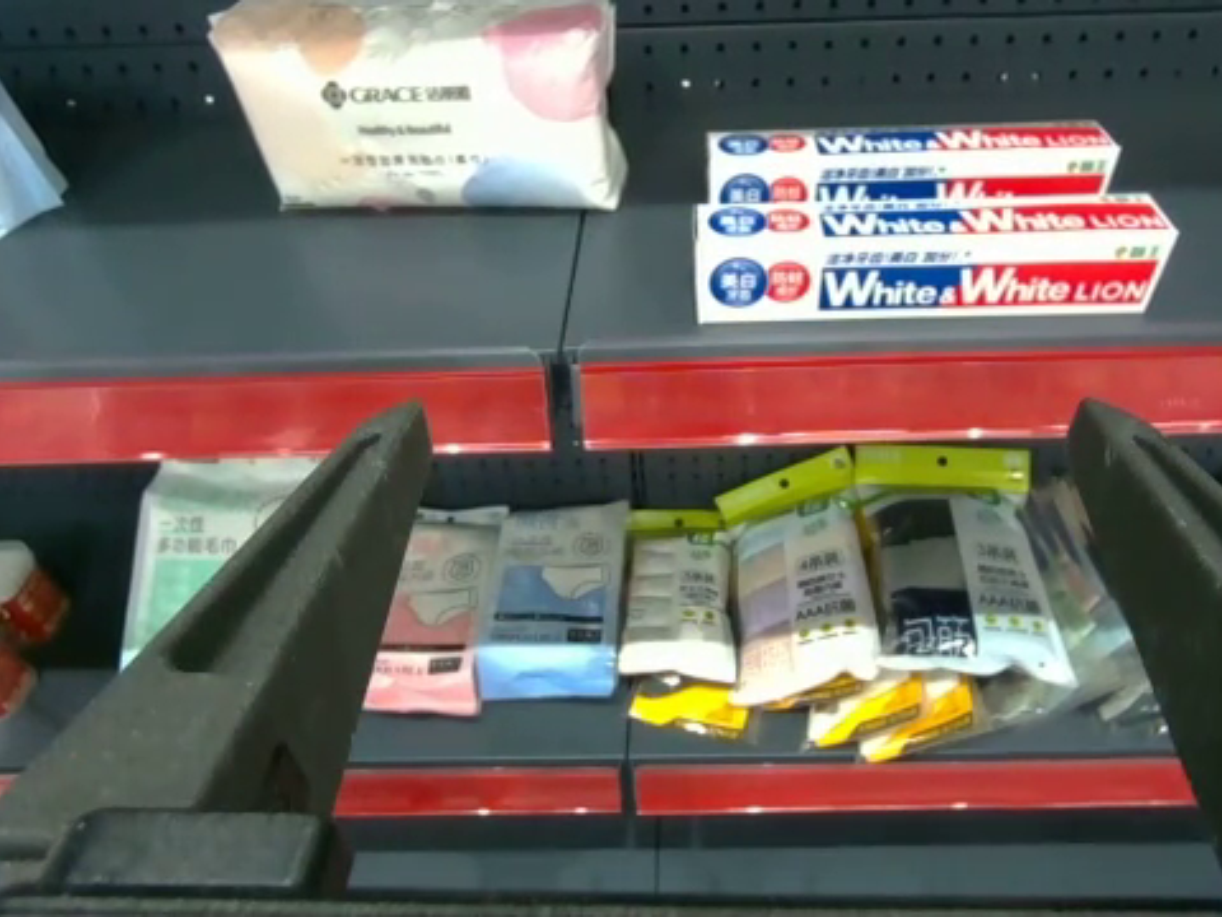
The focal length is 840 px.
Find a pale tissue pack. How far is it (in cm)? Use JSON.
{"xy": [418, 103], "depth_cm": 42.1}
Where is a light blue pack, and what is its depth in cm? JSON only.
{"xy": [548, 627], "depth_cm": 71.9}
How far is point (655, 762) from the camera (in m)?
0.681
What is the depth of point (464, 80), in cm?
41.3
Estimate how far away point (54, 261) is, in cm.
45.4
